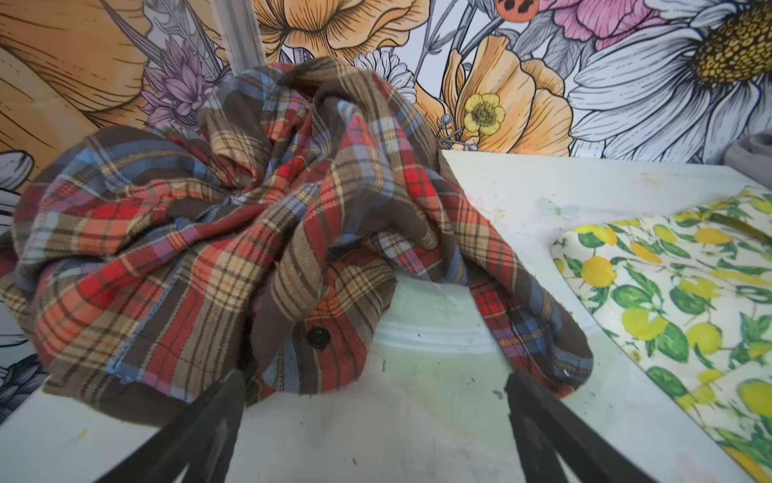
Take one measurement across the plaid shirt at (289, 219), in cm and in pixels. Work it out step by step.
Actual size ≈ 20.4 cm
Edge pixels: (281, 65), (299, 392)
Size in the image = √((299 - 281)² + (392 - 65)²) = 327 px
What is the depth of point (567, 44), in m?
0.34
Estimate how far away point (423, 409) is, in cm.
16.8
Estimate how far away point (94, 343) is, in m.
0.12
